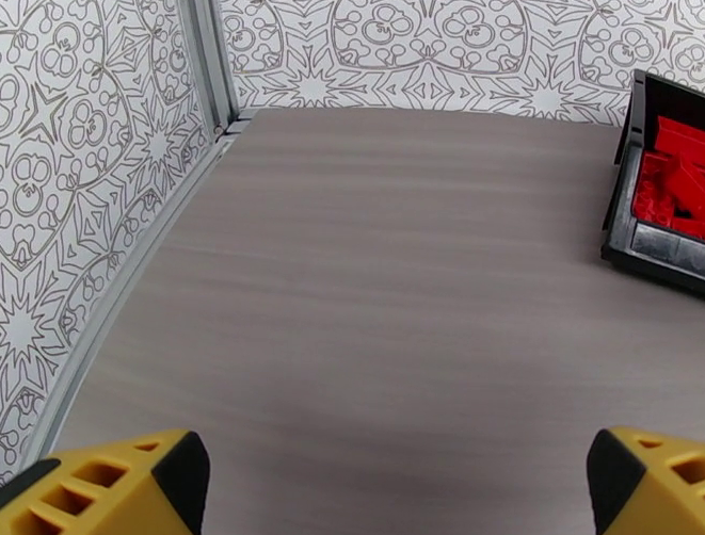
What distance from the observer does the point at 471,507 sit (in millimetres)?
162

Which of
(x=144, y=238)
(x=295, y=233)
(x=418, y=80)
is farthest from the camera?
(x=418, y=80)

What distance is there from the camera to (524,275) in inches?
9.86

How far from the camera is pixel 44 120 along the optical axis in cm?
24.5

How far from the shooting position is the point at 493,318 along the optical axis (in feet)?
0.758

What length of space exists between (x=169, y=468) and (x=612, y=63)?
0.455 metres

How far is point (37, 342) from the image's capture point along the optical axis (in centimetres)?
25.9

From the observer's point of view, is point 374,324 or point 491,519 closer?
point 491,519

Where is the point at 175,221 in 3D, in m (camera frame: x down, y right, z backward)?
(-0.033, -0.131, -0.312)

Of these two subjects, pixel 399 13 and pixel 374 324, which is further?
pixel 399 13

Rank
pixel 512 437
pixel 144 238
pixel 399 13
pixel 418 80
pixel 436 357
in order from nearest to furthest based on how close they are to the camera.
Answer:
pixel 512 437 < pixel 436 357 < pixel 144 238 < pixel 399 13 < pixel 418 80

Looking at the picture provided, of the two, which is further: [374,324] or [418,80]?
[418,80]

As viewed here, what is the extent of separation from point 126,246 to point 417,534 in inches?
12.85

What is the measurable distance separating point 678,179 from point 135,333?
14.28 inches

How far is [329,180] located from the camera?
0.331m

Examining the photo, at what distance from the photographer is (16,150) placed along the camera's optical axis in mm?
225

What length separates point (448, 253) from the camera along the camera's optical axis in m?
0.269

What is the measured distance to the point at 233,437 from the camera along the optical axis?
194mm

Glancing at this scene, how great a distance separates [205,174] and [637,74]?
0.365 metres

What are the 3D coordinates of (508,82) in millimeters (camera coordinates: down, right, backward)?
(-179, 149, -388)

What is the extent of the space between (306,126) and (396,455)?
0.309 m

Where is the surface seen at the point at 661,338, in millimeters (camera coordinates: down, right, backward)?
(42, 175, -206)

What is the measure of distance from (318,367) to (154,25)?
343mm
